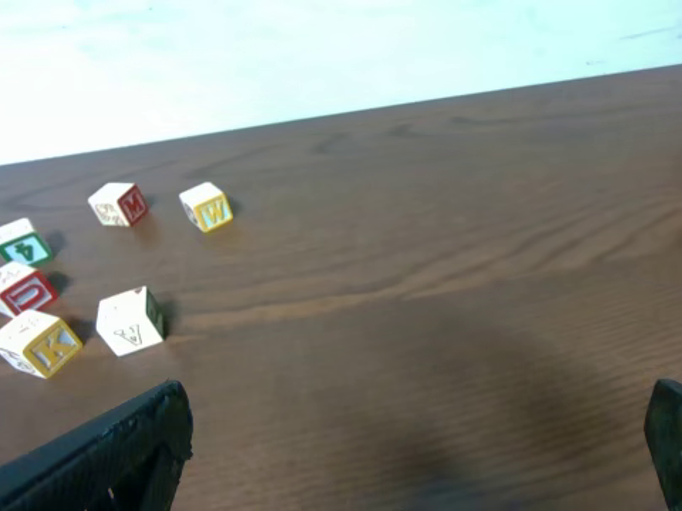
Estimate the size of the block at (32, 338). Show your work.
Actual span ≈ 4.2 cm
Endpoints: (13, 319), (60, 366)
Span in pixels = √((60 − 13)² + (366 − 319)²) = 66 px
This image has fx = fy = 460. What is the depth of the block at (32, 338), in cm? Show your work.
Depth = focal length × actual span / span in pixels = 460 × 4.2 / 66 = 29.3 cm
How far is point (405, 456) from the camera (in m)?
0.243
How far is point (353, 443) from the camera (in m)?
0.251
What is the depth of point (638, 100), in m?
0.554
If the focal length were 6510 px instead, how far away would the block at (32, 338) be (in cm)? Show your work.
Depth = focal length × actual span / span in pixels = 6510 × 4.2 / 66 = 414.3 cm
